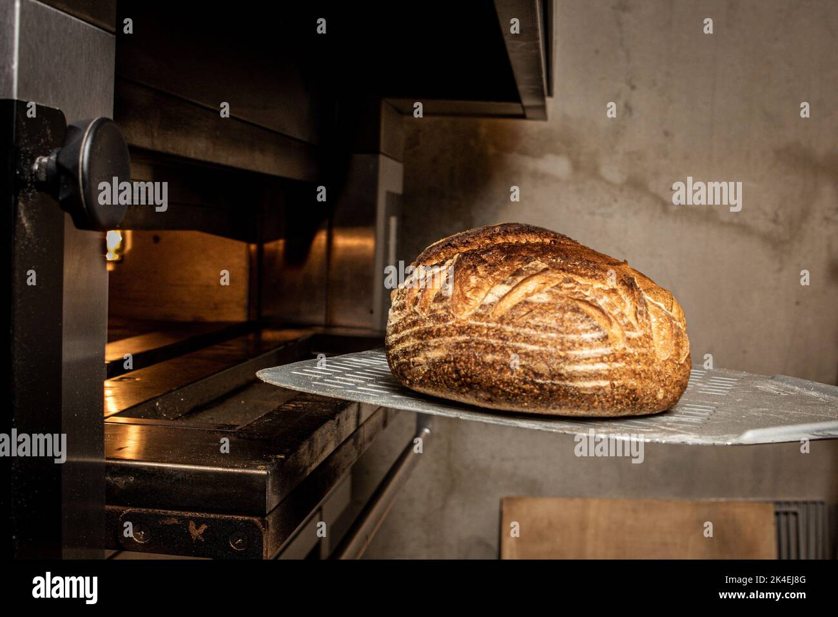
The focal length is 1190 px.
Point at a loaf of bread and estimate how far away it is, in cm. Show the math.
Pixel: (537, 326)
Endpoints: (391, 304), (688, 352)
Size in pixels = sqrt((688 - 391)^2 + (352 - 304)^2) = 301 px
Physical size: about 24.9 cm
Distance from the camera = focal length * physical size / size in pixels = 1190 * 24.9 / 301 = 98.4 cm
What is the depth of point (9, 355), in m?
0.682
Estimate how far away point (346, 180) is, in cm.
167.9
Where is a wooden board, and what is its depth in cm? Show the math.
Pixel: (636, 530)
Endpoints: (500, 527), (774, 532)
Size in pixels = sqrt((774 - 500)^2 + (532 - 527)^2) = 274 px
Physical size: about 48.9 cm
Distance from the camera = focal length * physical size / size in pixels = 1190 * 48.9 / 274 = 212.4 cm
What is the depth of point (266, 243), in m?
1.725
